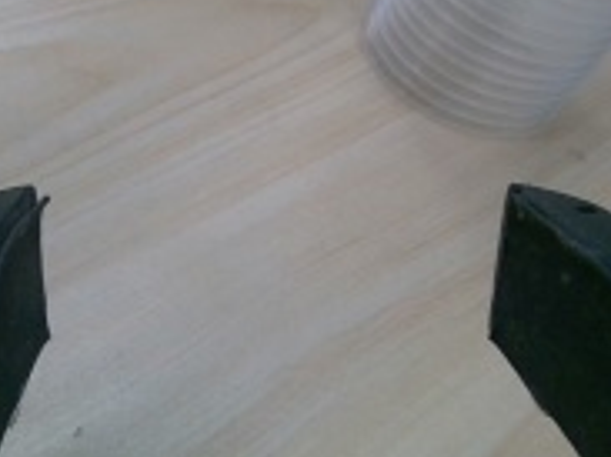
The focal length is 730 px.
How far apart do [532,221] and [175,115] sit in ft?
0.396

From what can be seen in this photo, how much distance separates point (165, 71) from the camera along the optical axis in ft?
0.665

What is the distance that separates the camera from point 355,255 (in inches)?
7.49

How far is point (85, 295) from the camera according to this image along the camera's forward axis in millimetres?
158

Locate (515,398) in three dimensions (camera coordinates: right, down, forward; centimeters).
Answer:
(4.9, 4.0, 18.3)

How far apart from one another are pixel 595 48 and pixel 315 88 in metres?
0.077

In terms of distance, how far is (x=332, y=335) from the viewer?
175 mm

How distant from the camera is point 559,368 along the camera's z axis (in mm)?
94

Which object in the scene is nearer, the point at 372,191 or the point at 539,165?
the point at 372,191

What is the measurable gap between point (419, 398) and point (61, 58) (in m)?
0.128

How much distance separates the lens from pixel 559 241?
9.2 cm

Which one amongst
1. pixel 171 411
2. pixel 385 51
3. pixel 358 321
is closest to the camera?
pixel 171 411

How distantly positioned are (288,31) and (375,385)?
0.116 metres

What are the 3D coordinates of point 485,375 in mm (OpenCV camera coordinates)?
(42, 35, 184)

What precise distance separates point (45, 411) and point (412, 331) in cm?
8.9

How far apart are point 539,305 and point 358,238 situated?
0.098m

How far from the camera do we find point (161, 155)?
0.186 m

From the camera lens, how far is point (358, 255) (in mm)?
191

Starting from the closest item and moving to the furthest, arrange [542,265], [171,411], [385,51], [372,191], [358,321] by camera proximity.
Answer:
[542,265] → [171,411] → [358,321] → [372,191] → [385,51]

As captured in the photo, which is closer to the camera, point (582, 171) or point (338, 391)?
point (338, 391)

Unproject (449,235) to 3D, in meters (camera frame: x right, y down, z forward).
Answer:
(0.038, 0.002, 0.205)

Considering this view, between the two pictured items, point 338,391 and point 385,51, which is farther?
point 385,51

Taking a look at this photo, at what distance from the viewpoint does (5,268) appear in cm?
8.0
